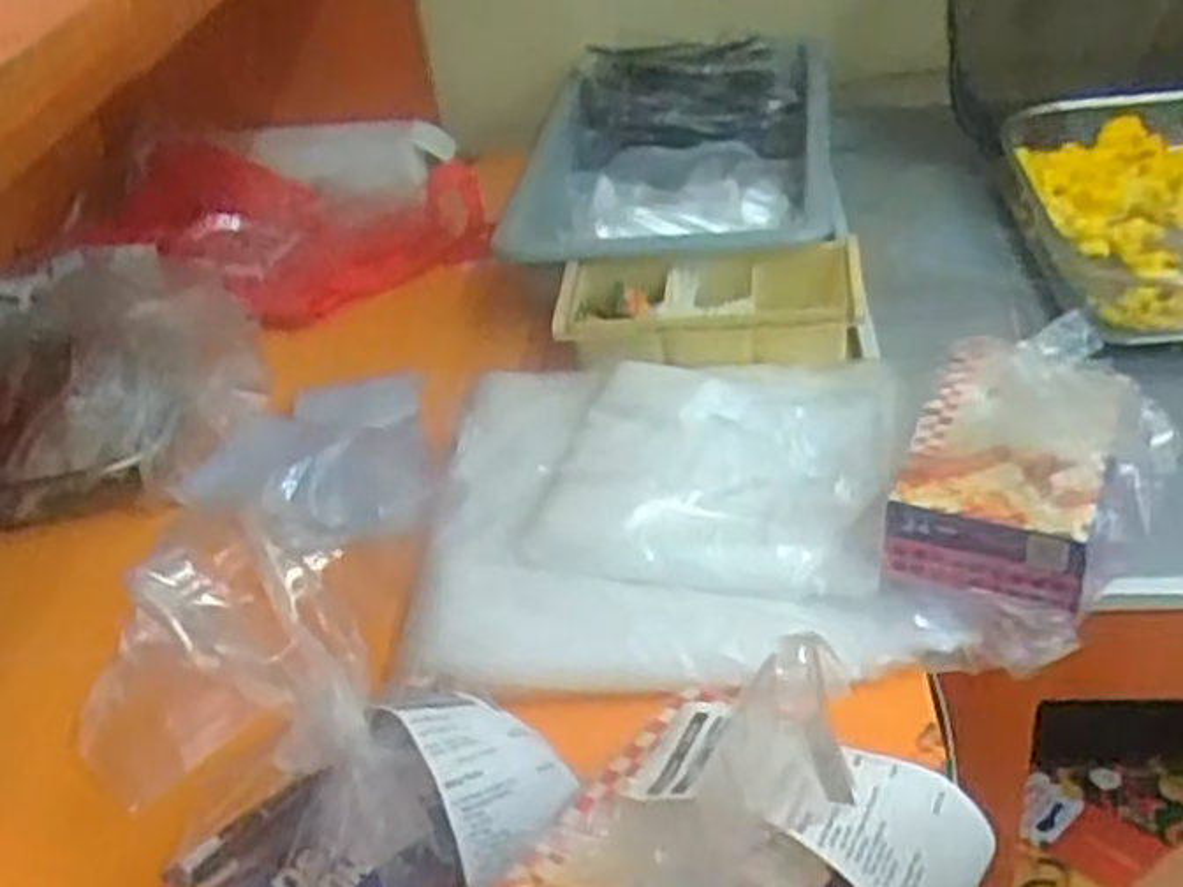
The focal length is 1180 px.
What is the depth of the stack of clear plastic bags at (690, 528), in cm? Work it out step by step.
Opposite edges: (402, 649), (974, 620)
Actual size ≈ 37.8 cm
Size in pixels = √((974 − 402)² + (649 − 620)²) = 573 px
Depth = focal length × actual size / size in pixels = 1180 × 37.8 / 573 = 77.8 cm
